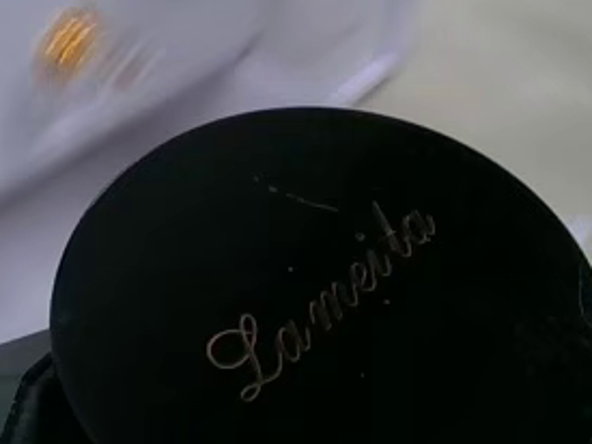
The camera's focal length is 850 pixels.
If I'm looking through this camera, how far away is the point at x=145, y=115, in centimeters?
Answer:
21.4 cm
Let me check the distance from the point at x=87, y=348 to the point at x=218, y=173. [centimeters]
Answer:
2.3 cm
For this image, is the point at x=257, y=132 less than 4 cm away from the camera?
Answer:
no
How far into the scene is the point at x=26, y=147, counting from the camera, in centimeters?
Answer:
17.0 cm
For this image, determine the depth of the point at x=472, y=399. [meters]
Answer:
0.074 m
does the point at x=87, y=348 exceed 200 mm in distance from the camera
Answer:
no
